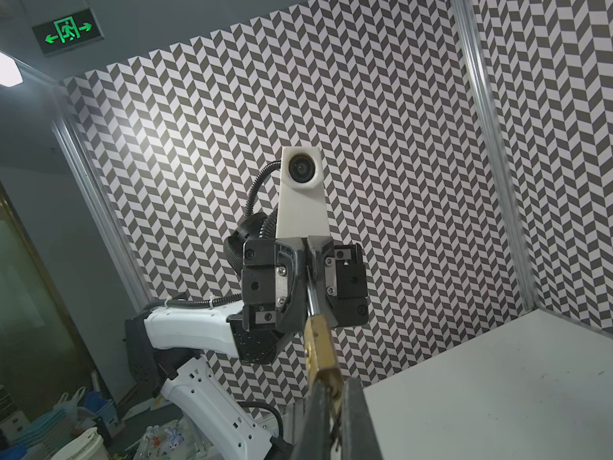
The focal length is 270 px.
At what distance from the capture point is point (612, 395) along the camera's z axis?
399mm

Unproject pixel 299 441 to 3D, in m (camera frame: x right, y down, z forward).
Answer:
(-0.002, 0.046, 0.059)

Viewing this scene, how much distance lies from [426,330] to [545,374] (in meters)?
0.280

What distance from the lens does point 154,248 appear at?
69.8 centimetres

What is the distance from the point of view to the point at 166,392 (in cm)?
42.2

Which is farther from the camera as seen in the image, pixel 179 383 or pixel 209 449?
pixel 209 449

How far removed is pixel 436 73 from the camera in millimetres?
692

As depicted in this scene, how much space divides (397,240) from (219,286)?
19.32 inches

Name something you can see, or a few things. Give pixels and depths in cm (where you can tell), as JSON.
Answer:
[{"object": "key", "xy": [334, 394]}, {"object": "padlock", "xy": [319, 348], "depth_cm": 9.3}]

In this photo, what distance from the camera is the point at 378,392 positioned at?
0.631 m

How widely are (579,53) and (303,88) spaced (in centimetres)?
55.1

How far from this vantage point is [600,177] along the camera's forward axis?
0.473m

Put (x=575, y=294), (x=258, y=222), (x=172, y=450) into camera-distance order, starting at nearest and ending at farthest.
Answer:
(x=258, y=222) < (x=575, y=294) < (x=172, y=450)

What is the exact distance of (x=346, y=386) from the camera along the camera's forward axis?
0.258 feet

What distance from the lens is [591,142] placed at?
1.549ft

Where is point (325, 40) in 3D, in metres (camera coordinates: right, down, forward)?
(0.053, -0.442, 0.683)

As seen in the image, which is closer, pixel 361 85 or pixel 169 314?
pixel 169 314

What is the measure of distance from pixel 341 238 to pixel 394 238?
149 millimetres
